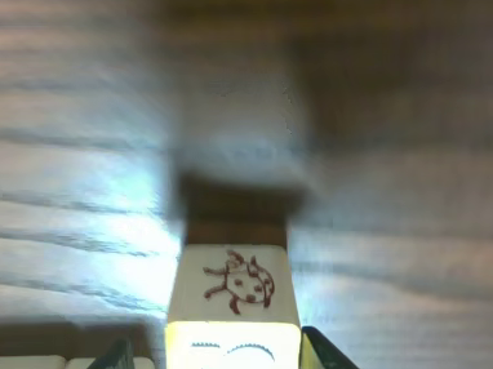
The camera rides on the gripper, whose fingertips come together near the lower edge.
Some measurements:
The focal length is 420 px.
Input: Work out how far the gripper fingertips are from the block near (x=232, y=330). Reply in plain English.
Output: Right now, the block near (x=232, y=330) is 1.1 centimetres from the gripper tips.
